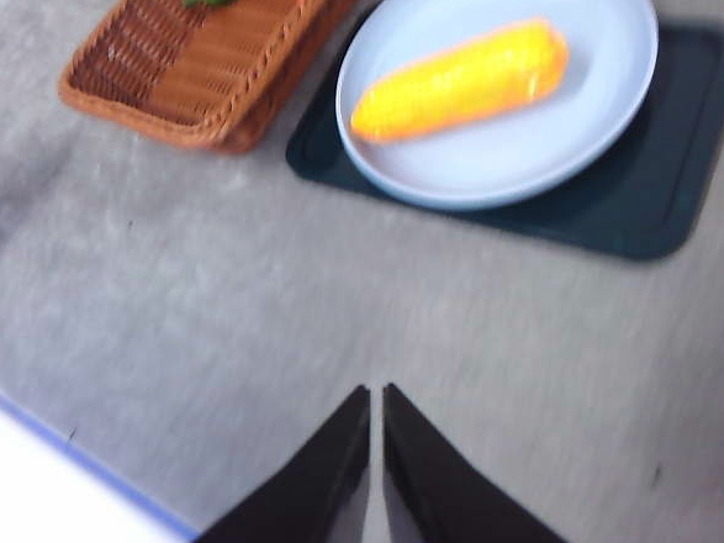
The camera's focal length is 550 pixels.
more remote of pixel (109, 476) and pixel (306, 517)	pixel (109, 476)
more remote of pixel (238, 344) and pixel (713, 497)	pixel (238, 344)
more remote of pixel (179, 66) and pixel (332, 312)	pixel (179, 66)
